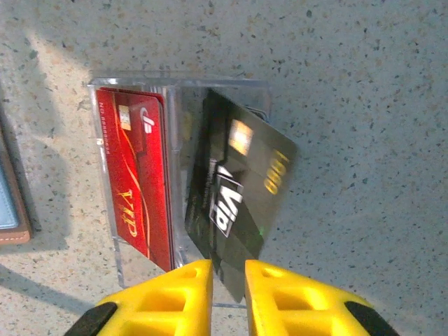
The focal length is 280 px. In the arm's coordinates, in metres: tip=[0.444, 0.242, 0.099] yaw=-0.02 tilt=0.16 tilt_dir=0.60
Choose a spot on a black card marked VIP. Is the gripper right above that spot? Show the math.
Black card marked VIP: pixel (238, 182)
Spot straight below the gripper: (218, 221)
Offset right in the image ≈ 0.008 m
Offset up in the image ≈ 0.021 m
Image right, in the arm's axes = (cos(yaw), sin(yaw)) = (cos(-0.02), sin(-0.02)) = (1.000, -0.020)
Image up, in the arm's axes = (-sin(yaw), cos(yaw)) = (0.020, 1.000)
Move = offset right × image right + offset up × image up = 0.008 × (1.000, -0.020) + 0.021 × (0.020, 1.000) = (0.008, 0.021) m
Target = tip + move = (0.444, 0.242) + (0.008, 0.021) = (0.452, 0.263) m
Length of the move = √(0.008² + 0.021²) = 0.022 m
Lined up (within 0.02 m)? 0.022 ≥ 0.02, so no
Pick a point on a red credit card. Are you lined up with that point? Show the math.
Red credit card: pixel (136, 176)
Spot straight below the gripper: (218, 221)
Offset right in the image ≈ -0.037 m
Offset up in the image ≈ 0.017 m
Image right, in the arm's axes = (cos(yaw), sin(yaw)) = (cos(-0.02), sin(-0.02)) = (1.000, -0.020)
Image up, in the arm's axes = (-sin(yaw), cos(yaw)) = (0.020, 1.000)
Move = offset right × image right + offset up × image up = -0.037 × (1.000, -0.020) + 0.017 × (0.020, 1.000) = (-0.037, 0.018) m
Target = tip + move = (0.444, 0.242) + (-0.037, 0.018) = (0.407, 0.260) m
Length of the move = √((-0.037)² + 0.018²) = 0.041 m
Lined up (within 0.02 m)? 0.041 ≥ 0.02, so no
